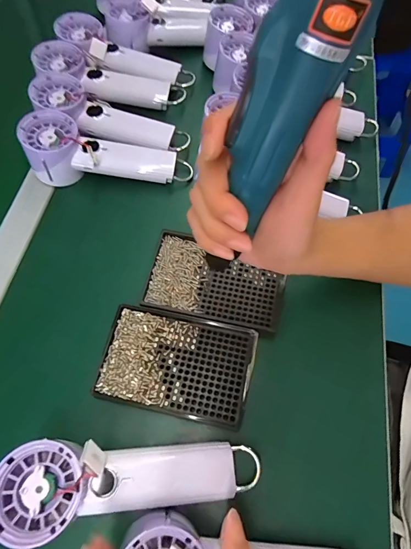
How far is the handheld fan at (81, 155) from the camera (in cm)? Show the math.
Endpoints: (18, 123), (189, 181)
Physical span ≈ 21.6 cm
Span in the image = √((189 - 18)² + (181 - 123)²) = 181 px
Focal length ≈ 340 px
Depth = focal length × physical span / span in the image = 340 × 21.6 / 181 = 40.6 cm
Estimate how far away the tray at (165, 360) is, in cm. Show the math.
Endpoints: (105, 350), (249, 382)
Physical span ≈ 13.7 cm
Span in the image = √((249 - 105)² + (382 - 350)²) = 148 px
Depth = focal length × physical span / span in the image = 340 × 13.7 / 148 = 31.5 cm
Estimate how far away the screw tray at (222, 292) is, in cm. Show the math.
Endpoints: (152, 266), (282, 298)
Physical span ≈ 13.9 cm
Span in the image = √((282 - 152)² + (298 - 266)²) = 134 px
Depth = focal length × physical span / span in the image = 340 × 13.9 / 134 = 35.3 cm
